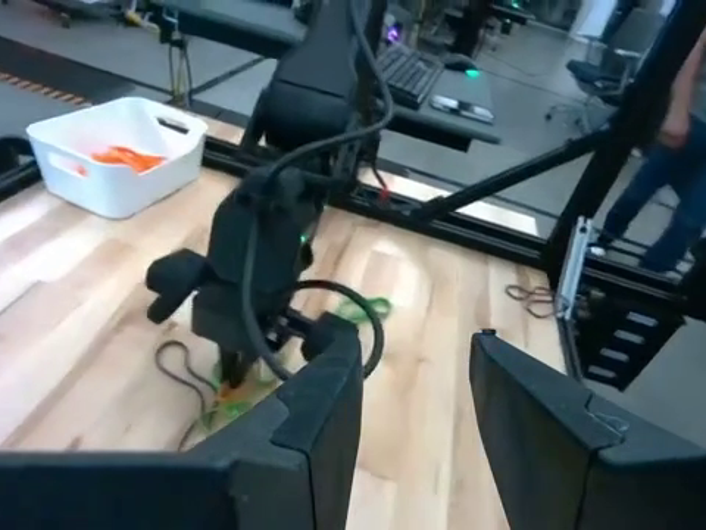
(1) Hey, how wide's the white basket (cm)?
Solution: 21.5 centimeters
(2) Need depth of the white basket from the camera. I need it in cm.
Solution: Approximately 57.6 centimeters.
